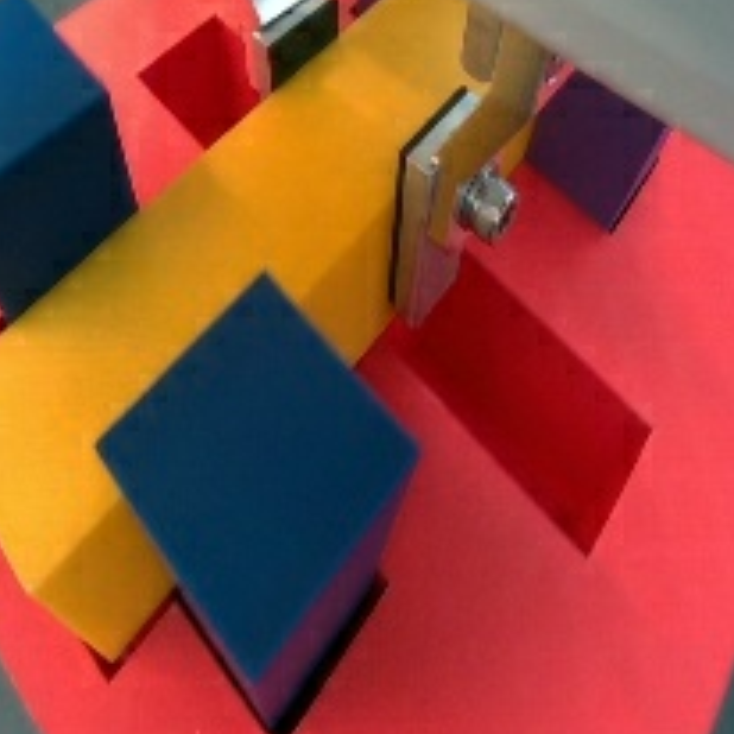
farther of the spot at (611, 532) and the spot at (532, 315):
the spot at (532, 315)
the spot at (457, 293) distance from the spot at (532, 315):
2.5 cm
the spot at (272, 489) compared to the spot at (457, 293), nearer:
the spot at (272, 489)
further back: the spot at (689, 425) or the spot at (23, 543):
the spot at (689, 425)
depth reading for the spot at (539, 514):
13.2 cm
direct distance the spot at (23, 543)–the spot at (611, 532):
12.0 cm
